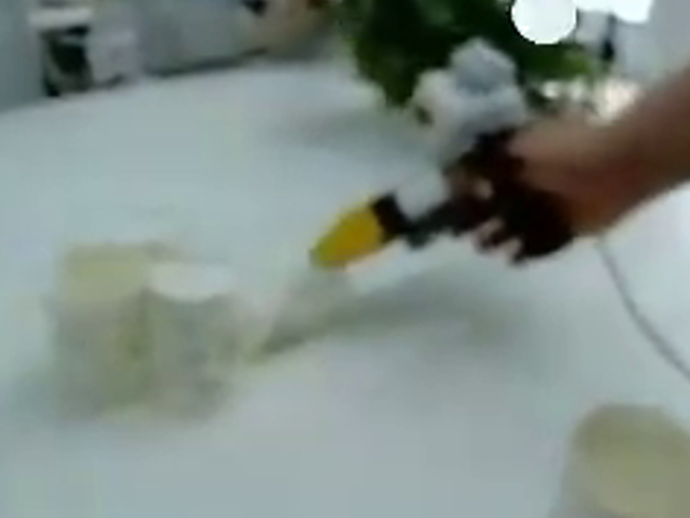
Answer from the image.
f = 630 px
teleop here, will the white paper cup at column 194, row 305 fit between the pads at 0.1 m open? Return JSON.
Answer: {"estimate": true}
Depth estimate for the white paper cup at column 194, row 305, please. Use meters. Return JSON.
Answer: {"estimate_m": 0.332}
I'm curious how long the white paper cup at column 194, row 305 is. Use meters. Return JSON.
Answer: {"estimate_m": 0.089}
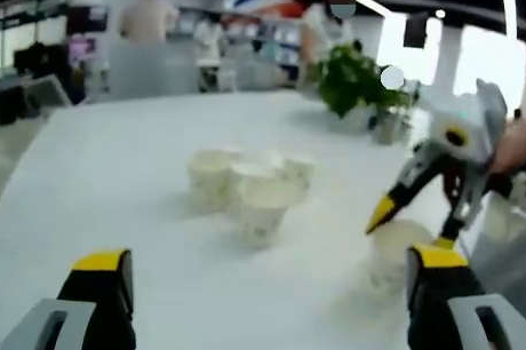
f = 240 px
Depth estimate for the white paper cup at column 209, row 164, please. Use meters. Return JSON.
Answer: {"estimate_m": 0.364}
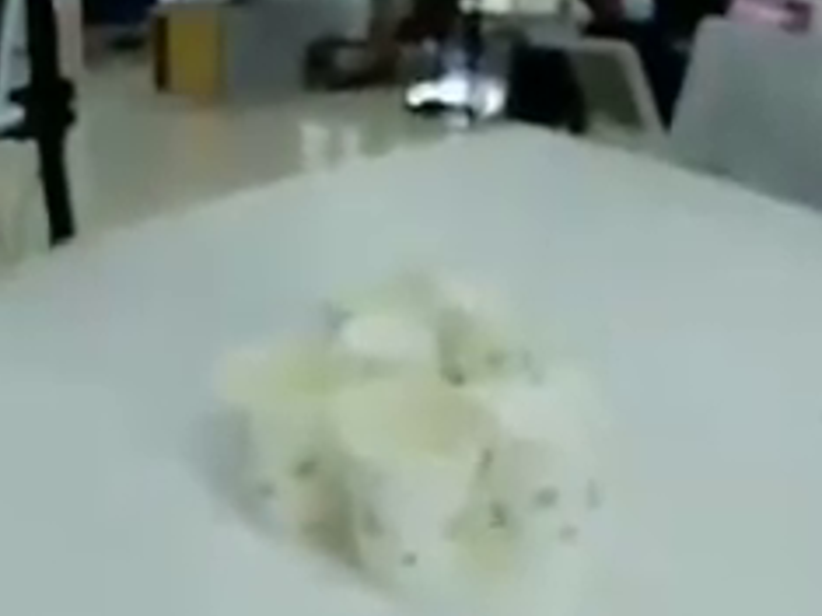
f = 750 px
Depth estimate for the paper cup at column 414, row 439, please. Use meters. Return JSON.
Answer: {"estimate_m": 0.321}
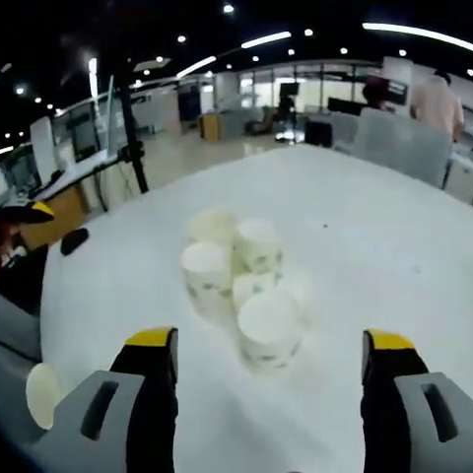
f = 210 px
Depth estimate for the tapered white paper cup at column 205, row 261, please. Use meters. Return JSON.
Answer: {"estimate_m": 0.217}
